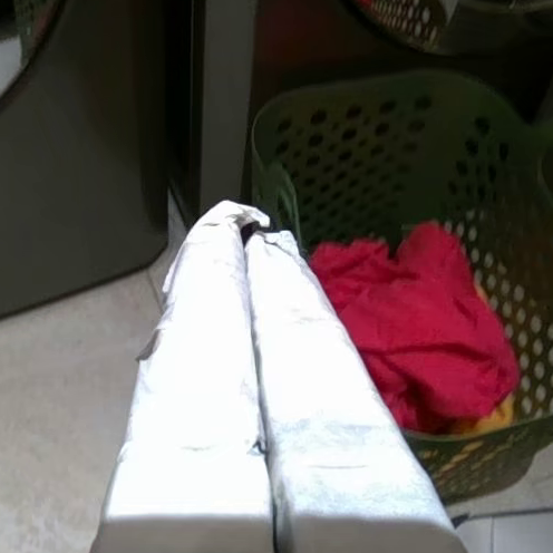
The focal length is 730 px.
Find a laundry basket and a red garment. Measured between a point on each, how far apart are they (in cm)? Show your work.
Laundry basket: at (395, 151), depth ≈ 82.0 cm
Red garment: at (420, 321), depth ≈ 68.7 cm
Gap in the image plane ≈ 18.6 cm
Depth gap = 82.0 − 68.7 = 13.3 cm
Straight-line distance = √(gap in the image plane² + depth gap²) = √(18.6² + 13.3²) = 22.9 cm
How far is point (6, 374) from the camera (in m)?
0.889
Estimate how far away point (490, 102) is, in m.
0.736
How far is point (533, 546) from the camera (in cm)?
52.4
